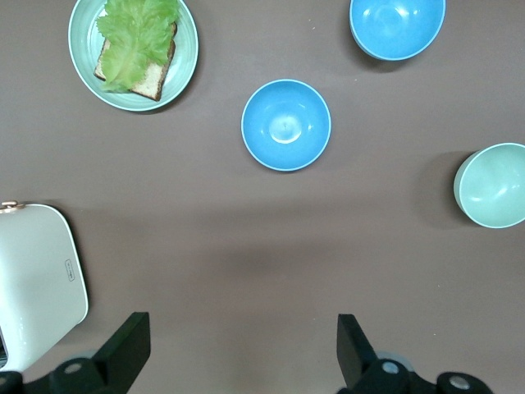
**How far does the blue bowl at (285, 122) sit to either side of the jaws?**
right 4.2 cm

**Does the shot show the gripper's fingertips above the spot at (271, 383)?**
yes

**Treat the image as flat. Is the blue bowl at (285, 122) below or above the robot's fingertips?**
above

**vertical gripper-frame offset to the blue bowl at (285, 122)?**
up 15.6 cm

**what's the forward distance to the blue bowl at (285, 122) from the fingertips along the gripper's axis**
35.8 cm

